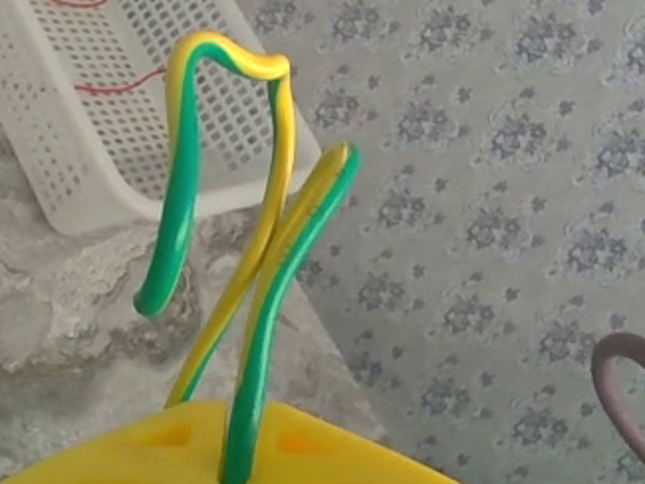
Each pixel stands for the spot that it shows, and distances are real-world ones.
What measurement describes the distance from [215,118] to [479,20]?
0.25 metres

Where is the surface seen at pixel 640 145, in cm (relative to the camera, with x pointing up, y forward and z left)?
(8.0, 66.2, -25.5)

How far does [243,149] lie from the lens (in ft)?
2.24

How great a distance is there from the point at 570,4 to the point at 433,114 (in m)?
0.15

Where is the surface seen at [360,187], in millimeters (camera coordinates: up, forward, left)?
(55, 774, -35)

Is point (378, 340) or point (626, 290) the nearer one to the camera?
point (626, 290)

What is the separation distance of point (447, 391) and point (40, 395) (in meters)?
0.43

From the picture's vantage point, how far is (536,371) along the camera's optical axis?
2.431ft

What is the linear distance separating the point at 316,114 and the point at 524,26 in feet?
0.70

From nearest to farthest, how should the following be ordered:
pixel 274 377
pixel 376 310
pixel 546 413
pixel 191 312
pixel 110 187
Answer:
pixel 110 187
pixel 191 312
pixel 274 377
pixel 546 413
pixel 376 310

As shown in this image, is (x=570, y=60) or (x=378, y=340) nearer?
(x=570, y=60)

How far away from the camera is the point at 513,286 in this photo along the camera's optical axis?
0.73 metres

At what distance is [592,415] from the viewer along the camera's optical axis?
728 millimetres

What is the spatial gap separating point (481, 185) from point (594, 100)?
0.12 metres

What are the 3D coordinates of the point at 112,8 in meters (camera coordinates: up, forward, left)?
(0.220, 0.701, 0.198)

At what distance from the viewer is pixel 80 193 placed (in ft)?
1.60

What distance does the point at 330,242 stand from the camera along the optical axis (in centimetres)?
80.1

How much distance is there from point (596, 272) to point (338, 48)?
12.04 inches

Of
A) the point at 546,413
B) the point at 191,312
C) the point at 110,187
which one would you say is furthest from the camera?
the point at 546,413

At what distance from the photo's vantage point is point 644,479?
72.1cm

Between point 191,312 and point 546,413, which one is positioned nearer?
point 191,312

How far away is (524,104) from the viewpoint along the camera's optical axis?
0.69 meters

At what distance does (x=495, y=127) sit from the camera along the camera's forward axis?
27.81 inches
